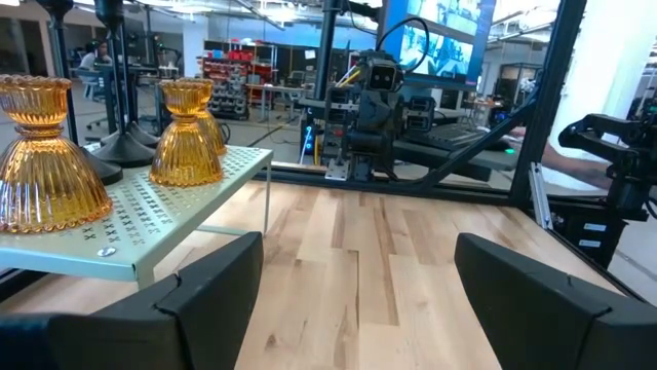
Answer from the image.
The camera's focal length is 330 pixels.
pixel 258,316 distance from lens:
354 mm
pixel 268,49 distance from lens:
3989 mm
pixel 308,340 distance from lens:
331 mm
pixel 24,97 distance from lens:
237 mm
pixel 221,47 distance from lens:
3944 mm
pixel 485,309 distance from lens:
90 mm
